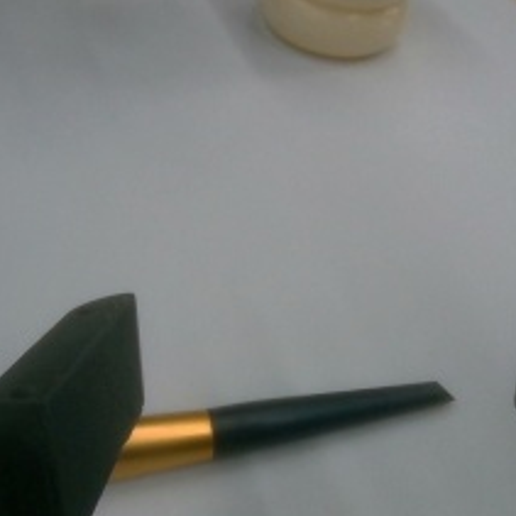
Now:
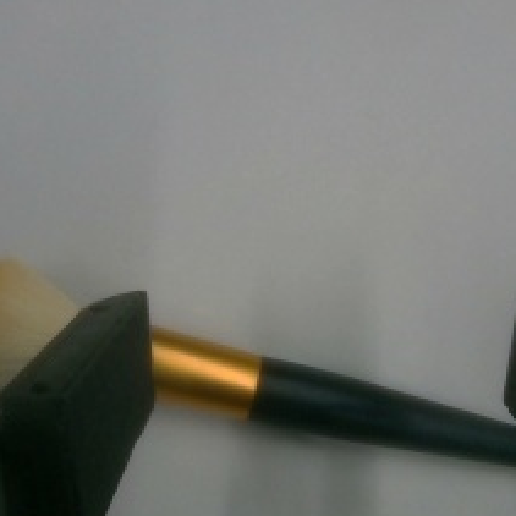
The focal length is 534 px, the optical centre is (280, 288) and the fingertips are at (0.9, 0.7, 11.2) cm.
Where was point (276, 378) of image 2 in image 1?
[224, 417]
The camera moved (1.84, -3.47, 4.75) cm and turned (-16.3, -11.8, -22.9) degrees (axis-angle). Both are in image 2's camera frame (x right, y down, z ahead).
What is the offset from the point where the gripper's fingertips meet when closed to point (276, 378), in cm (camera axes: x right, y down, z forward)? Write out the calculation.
Match in image 1: (224, 417)
Lens distortion: small
With the camera's turn undone = (224, 417) rotated by (16.3, 11.8, 22.9) degrees = (317, 256)
Disparity in y = 256 - 378 = -122 px
Pixels from centre = 256 - 288 = -32 px
Depth = (focal length × move down - pixels from centre × move ahead) / disparity = (534 × (-3.47) - (-32) × 4.75) / (-122) = (-1852.98 - (-152)) / (-122) = -1700.98 / (-122) = 13.9 cm
Right of the camera = (x - centre x) × depth / focal length = (276 - 280) × 13.9 / 534 = -0.1 cm
Down from the camera = (y - centre y) × depth / focal length = (378 - 288) × 13.9 / 534 = 2.3 cm
Offset = (right, down, depth) - fingertips = (-0.1, 2.3, 13.9) - (0.9, 0.7, 11.2) = (-1.0, 1.6, 2.7) cm
Is that point where the fingertips would close? no
